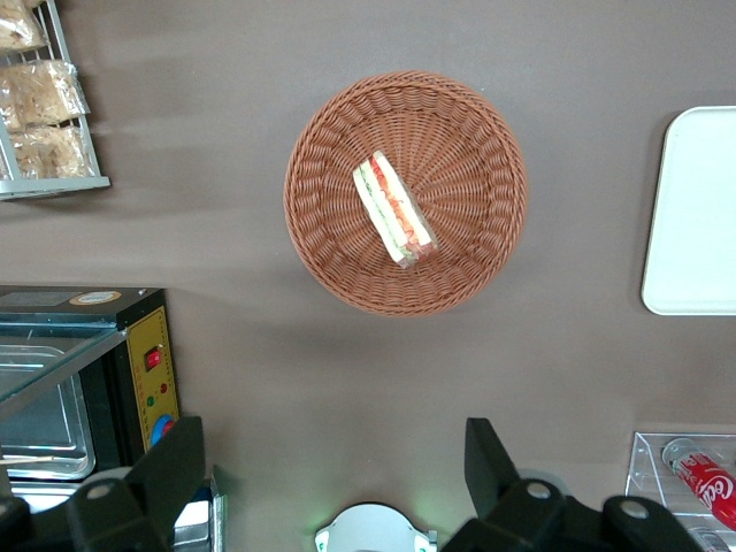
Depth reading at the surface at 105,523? I'd say 9.3 centimetres.
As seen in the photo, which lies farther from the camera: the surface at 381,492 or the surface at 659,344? The more distant is the surface at 381,492.
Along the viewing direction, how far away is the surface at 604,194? Approximately 57.8 centimetres.
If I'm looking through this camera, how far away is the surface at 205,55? That's 56.4 centimetres.
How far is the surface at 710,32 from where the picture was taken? It's 52.2 centimetres away.
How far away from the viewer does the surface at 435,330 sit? I'd estimate 64.3 centimetres.
